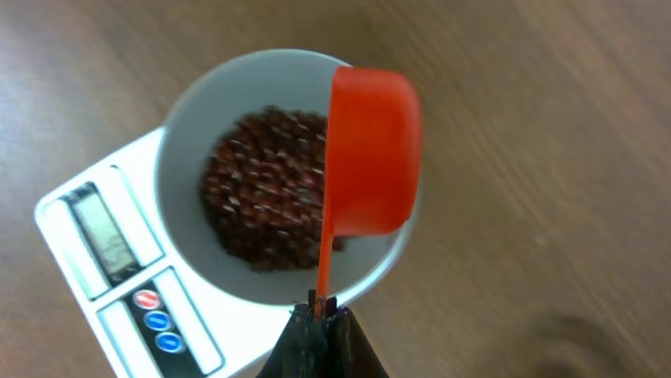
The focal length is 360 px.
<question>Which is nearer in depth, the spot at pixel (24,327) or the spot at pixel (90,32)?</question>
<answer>spot at pixel (24,327)</answer>
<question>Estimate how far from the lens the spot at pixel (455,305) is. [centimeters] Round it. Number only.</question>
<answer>24</answer>
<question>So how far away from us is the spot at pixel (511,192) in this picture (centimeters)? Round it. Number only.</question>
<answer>26</answer>
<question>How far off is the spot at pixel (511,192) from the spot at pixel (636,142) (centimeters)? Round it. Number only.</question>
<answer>11</answer>
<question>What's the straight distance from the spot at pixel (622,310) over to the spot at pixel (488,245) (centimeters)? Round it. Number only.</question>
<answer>10</answer>
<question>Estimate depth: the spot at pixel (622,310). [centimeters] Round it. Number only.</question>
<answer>25</answer>
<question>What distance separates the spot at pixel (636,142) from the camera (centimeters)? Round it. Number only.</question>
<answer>27</answer>
